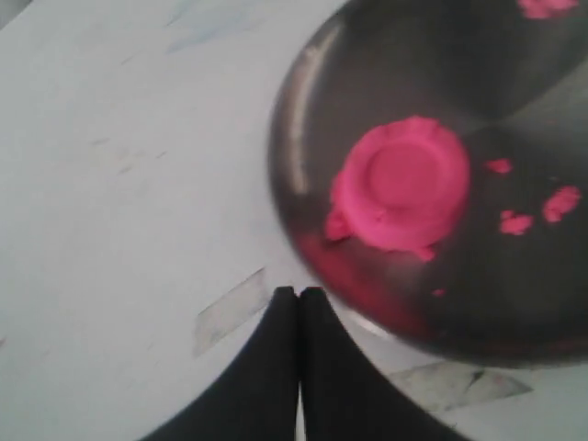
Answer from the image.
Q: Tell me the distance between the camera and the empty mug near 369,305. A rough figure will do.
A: Not in the image.
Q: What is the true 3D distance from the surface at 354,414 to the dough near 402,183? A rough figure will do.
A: 7 inches.
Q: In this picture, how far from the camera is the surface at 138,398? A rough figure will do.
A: 10 inches.
